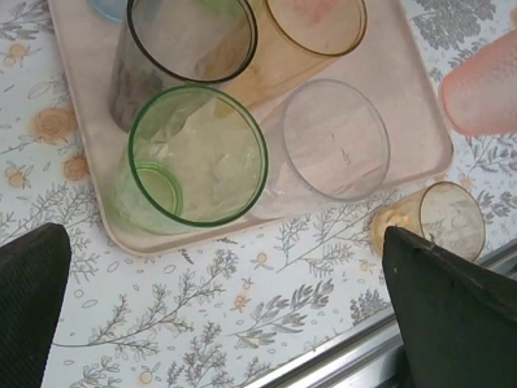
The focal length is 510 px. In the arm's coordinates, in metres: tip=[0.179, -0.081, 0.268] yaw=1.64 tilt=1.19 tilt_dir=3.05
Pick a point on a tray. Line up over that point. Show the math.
Tray: at (129, 236)
Where the gripper would land: (100, 287)
Gap right in the picture ≈ 0.019 m
Gap up in the picture ≈ 0.040 m
Picture right, in the arm's axes = (cos(yaw), sin(yaw)) = (cos(1.64), sin(1.64)) = (-0.069, 0.998)
Picture up, in the arm's axes = (-sin(yaw), cos(yaw)) = (-0.998, -0.069)
Move = gap right × picture right + gap up × picture up = 0.019 × (-0.069, 0.998) + 0.040 × (-0.998, -0.069) = (-0.041, 0.016) m
Goal = tip + move = (0.179, -0.081) + (-0.041, 0.016) = (0.138, -0.065) m
Distance to move = √((-0.041)² + 0.016²) = 0.044 m
Lined up to begin with (within 0.02 m)? 0.044 ≥ 0.02, so no
